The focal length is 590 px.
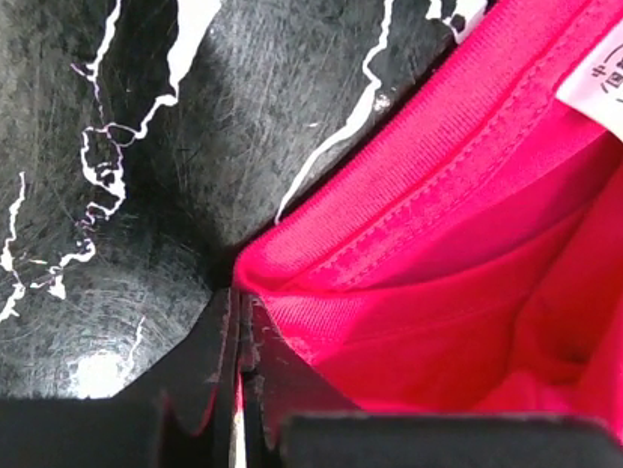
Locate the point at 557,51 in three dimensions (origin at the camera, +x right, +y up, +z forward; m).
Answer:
(0.054, 0.041, 0.136)

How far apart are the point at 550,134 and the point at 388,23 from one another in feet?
0.162

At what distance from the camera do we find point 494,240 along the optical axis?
160 mm

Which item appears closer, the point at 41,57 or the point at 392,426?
the point at 392,426

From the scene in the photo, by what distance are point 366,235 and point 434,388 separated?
0.200 ft

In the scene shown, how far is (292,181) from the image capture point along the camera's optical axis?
14.0cm

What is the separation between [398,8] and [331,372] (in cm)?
9.7

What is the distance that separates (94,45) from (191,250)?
5.3 cm

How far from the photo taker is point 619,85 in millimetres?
136

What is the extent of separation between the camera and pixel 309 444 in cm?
3.3

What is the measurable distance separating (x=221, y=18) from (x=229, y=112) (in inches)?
0.77

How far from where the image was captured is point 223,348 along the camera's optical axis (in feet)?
0.338

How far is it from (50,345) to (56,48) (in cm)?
7.5

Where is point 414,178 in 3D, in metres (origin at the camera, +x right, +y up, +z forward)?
(0.024, 0.013, 0.143)

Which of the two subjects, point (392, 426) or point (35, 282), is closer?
point (392, 426)

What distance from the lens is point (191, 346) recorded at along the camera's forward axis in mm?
104

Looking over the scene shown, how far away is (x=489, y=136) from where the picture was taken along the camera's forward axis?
142 mm

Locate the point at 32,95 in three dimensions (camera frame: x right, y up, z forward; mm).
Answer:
(-55, 27, 109)

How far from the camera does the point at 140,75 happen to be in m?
0.115

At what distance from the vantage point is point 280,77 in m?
0.125

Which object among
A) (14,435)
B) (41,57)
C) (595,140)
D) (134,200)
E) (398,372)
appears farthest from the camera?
(398,372)

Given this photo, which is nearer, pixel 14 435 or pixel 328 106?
pixel 14 435

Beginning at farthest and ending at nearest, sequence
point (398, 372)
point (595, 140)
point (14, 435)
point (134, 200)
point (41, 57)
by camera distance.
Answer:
point (398, 372) → point (595, 140) → point (134, 200) → point (41, 57) → point (14, 435)
